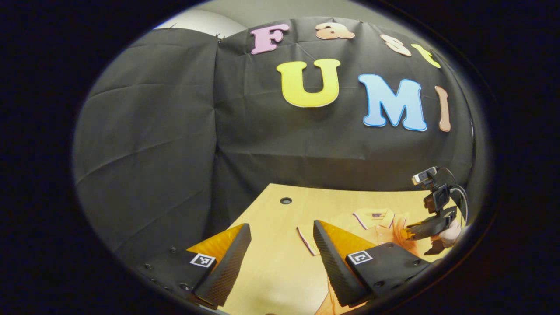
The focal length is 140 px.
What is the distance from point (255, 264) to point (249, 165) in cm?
69.2

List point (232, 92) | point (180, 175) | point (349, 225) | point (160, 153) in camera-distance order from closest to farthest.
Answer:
point (349, 225) < point (160, 153) < point (180, 175) < point (232, 92)

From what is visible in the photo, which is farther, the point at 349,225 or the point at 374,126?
the point at 374,126

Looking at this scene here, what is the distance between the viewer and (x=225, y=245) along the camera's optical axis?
9.3 centimetres

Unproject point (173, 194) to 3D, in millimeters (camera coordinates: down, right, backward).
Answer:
(224, -620, -614)

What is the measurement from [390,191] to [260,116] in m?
0.920

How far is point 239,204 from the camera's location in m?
1.027

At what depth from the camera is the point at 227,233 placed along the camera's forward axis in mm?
115

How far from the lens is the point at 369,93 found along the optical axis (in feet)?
1.825

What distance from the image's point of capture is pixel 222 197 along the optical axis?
1030 millimetres

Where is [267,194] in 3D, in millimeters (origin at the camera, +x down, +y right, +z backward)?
(210, -66, -746)

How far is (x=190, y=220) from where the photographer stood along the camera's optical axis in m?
0.706

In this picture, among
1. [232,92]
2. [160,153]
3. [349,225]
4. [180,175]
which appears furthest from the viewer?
[232,92]

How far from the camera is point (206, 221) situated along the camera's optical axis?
83.9 cm

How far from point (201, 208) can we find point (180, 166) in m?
0.365

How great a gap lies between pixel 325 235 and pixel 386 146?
70.7cm

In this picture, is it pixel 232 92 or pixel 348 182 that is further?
pixel 232 92

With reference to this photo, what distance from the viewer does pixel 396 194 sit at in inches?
21.38

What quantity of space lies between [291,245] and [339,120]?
682 millimetres

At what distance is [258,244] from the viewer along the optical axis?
0.407m

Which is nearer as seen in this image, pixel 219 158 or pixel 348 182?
pixel 348 182

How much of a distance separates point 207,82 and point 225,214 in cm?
122.6

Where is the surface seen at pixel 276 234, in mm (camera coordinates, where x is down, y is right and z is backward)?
(315, -14, -459)
